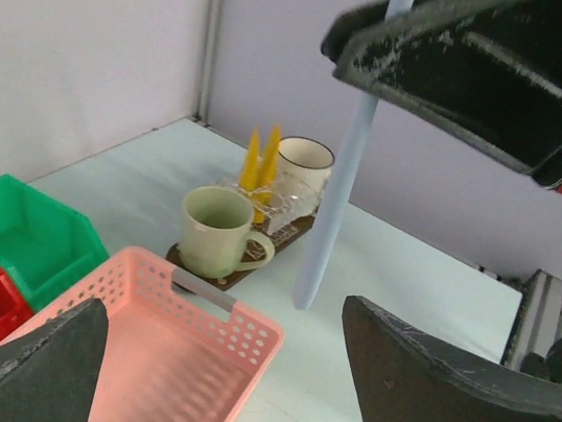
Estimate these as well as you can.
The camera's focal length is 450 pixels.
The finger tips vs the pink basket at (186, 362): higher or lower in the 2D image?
The finger tips are higher in the 2D image.
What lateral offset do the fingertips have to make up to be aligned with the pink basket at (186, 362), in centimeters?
The horizontal offset in the image from the tool tip to the pink basket at (186, 362) is 4.5 centimeters to the left.
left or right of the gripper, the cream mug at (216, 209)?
In this image, the cream mug at (216, 209) sits on the gripper's left.
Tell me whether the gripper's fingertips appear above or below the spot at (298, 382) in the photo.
In the photo, the gripper's fingertips are above the spot at (298, 382).
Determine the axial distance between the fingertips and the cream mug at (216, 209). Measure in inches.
The axial distance from the jaws to the cream mug at (216, 209) is 13.4 inches.
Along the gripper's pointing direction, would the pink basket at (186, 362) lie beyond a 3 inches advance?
Yes
